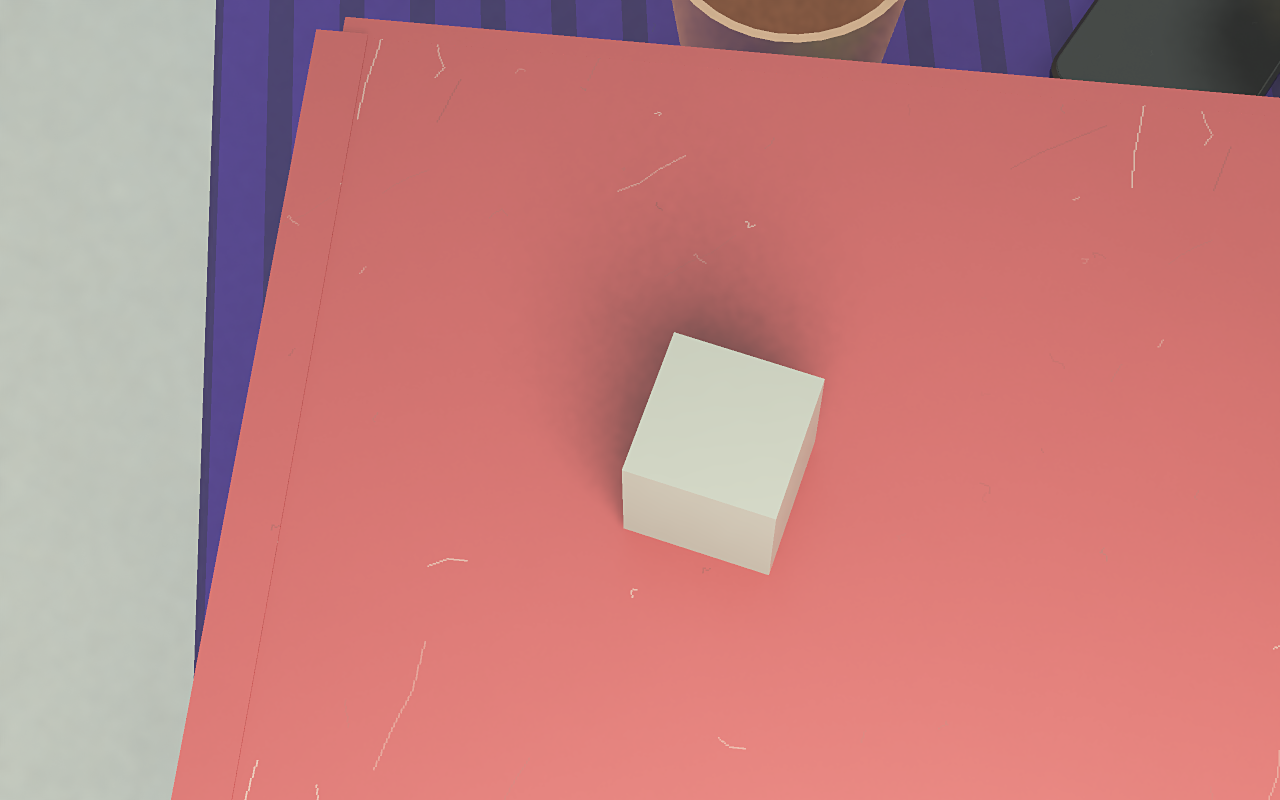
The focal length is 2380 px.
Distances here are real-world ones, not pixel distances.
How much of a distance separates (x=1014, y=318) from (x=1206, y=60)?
1.587ft

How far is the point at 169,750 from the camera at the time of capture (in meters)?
1.637

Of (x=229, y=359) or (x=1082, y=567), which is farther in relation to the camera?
(x=229, y=359)

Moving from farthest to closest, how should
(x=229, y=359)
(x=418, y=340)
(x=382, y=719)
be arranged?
(x=229, y=359) → (x=418, y=340) → (x=382, y=719)

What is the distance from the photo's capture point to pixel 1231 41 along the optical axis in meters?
0.861

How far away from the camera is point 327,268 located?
412 mm

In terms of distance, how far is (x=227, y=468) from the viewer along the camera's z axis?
0.803 meters

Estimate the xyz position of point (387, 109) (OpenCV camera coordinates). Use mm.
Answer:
(-45, -52, 425)

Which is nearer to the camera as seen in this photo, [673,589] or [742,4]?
[673,589]

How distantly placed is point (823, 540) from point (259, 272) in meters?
0.477

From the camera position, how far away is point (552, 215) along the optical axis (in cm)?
41.6

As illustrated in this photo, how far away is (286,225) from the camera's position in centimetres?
41.5

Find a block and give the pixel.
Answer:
[720, 452]

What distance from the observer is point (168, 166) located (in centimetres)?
182.5

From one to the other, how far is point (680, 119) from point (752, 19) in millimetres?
440

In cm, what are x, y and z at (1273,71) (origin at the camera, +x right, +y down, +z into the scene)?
(22.7, -11.8, 85.6)

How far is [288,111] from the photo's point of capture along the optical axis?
33.86 inches
